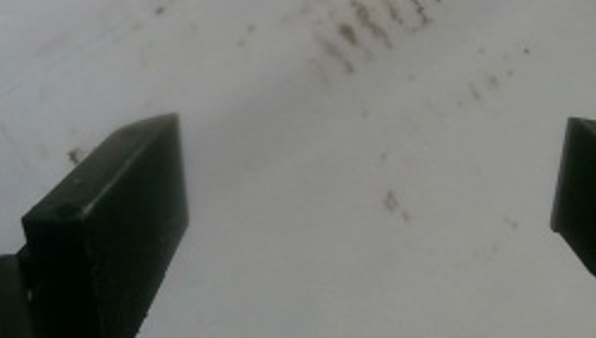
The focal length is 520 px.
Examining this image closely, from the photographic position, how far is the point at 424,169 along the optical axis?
241mm

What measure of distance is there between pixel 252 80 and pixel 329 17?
4.6 cm

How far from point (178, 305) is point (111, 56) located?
0.381ft

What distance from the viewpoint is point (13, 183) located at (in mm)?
236

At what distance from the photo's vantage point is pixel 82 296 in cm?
7.4

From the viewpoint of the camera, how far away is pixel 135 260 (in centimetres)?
8.4

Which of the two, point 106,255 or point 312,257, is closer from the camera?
point 106,255

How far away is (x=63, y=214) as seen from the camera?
71 mm

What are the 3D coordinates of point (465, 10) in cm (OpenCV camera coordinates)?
(7.9, -7.5, 23.7)

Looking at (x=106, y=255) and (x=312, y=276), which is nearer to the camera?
(x=106, y=255)

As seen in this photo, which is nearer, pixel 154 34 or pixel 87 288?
pixel 87 288

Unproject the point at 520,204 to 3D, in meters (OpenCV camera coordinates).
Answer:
(0.106, 0.017, 0.244)

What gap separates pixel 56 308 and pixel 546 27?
0.789 feet

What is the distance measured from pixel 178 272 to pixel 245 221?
38 mm

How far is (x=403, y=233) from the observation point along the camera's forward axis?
0.24 meters

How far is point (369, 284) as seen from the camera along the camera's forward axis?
244mm

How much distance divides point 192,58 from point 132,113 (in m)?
0.04

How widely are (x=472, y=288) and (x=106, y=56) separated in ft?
0.66

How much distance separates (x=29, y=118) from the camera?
234 mm

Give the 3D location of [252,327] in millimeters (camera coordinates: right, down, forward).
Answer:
(-20, 71, 243)

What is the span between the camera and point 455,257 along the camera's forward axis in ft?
0.80
